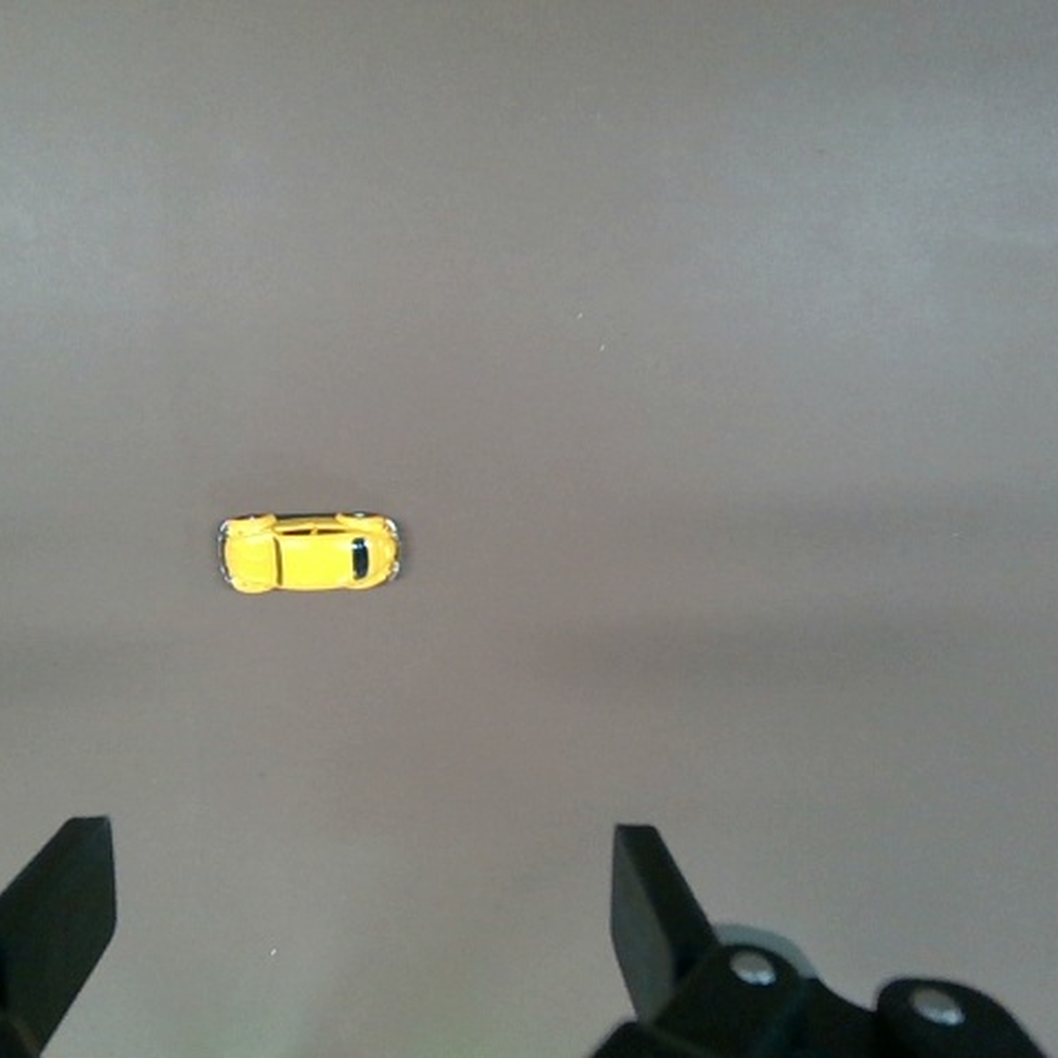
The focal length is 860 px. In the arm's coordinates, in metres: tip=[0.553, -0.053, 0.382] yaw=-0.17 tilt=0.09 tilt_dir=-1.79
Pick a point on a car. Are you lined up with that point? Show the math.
Car: at (296, 552)
Going straight down, the gripper lands at: (405, 503)
Offset right in the picture: about -0.064 m
Offset up in the picture: about -0.022 m
Picture right, in the arm's axes = (cos(yaw), sin(yaw)) = (cos(-0.17), sin(-0.17)) = (0.986, -0.169)
Picture up, in the arm's axes = (-sin(yaw), cos(yaw)) = (0.169, 0.986)
Move = offset right * picture right + offset up * picture up = -0.064 * (0.986, -0.169) + (-0.022) * (0.169, 0.986) = (-0.067, -0.011) m
Target = tip + move = (0.553, -0.053) + (-0.067, -0.011) = (0.486, -0.064) m
Length of the move = sqrt((-0.067)^2 + (-0.011)^2) = 0.068 m
Lined up (within 0.02 m)? 0.068 >= 0.02, so no
